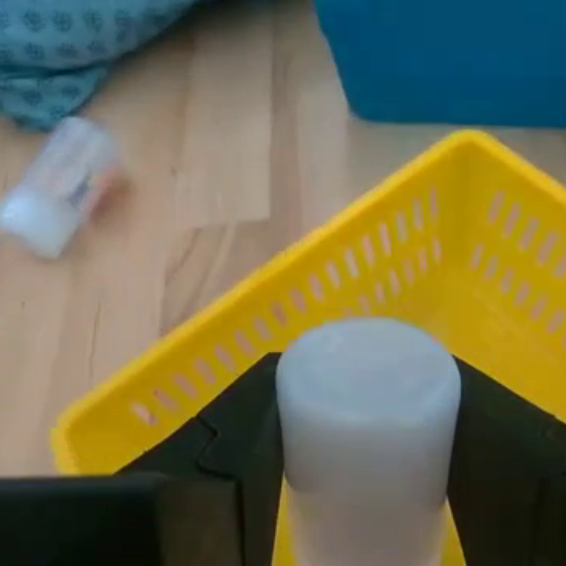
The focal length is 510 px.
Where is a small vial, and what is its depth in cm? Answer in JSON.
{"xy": [76, 170], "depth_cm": 22.9}
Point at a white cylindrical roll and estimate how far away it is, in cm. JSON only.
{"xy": [370, 385], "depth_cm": 8.5}
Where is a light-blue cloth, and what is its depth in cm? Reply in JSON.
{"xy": [33, 47], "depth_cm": 25.6}
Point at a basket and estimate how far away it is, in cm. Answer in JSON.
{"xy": [470, 252], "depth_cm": 18.5}
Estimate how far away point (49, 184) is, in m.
0.223
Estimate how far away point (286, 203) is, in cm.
23.2
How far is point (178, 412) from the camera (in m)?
0.155
